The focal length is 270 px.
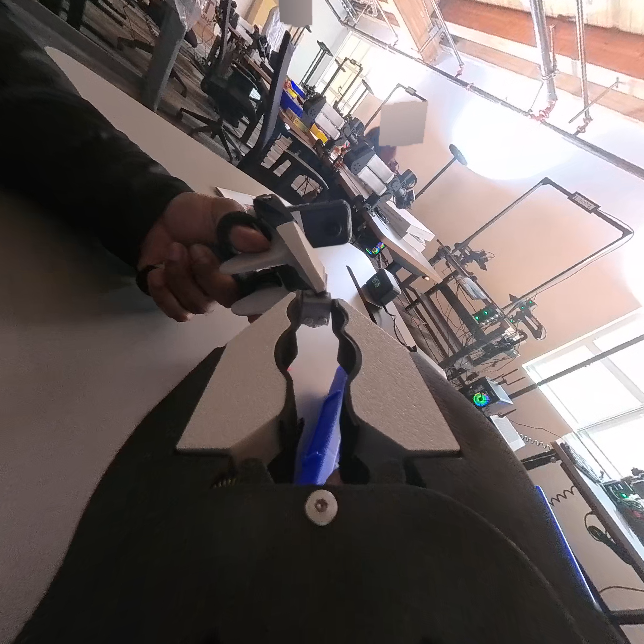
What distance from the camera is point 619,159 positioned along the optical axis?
2859 millimetres

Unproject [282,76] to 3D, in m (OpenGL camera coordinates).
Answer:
(-0.161, 1.001, -1.104)

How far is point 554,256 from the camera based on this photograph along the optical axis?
3170 millimetres

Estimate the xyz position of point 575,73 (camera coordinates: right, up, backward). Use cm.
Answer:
(289.5, 283.0, -308.2)

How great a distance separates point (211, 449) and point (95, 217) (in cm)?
25.7

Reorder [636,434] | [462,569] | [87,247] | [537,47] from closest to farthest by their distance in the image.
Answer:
[462,569]
[87,247]
[636,434]
[537,47]

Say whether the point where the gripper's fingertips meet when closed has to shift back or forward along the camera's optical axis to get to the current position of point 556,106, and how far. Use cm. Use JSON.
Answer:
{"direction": "forward", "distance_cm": 325.2}

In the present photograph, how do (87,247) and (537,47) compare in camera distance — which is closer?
(87,247)

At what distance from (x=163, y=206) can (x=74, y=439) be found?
0.177 metres

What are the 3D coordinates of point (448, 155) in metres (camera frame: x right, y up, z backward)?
(2.008, 2.634, -4.273)

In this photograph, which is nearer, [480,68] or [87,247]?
[87,247]

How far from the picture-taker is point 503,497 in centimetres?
5.6

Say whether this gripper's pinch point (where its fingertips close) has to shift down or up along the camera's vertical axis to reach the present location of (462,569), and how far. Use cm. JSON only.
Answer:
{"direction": "down", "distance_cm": 5.5}

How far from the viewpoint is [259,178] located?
4.231ft

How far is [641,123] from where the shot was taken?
9.225 ft

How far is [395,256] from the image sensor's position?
1.502 metres

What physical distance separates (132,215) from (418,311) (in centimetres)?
430.8

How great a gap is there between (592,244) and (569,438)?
2.101m

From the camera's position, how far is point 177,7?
1.160 meters

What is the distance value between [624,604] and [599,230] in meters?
3.512

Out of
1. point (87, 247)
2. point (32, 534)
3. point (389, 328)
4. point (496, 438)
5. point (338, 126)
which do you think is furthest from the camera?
point (338, 126)

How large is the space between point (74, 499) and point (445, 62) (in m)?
6.853

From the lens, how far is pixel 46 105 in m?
0.205

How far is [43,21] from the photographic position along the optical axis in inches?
60.69

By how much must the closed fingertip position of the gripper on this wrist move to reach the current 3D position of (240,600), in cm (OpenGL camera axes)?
(-1.1, -5.6, 11.3)

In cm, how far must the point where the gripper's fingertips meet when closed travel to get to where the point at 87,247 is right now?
23.3
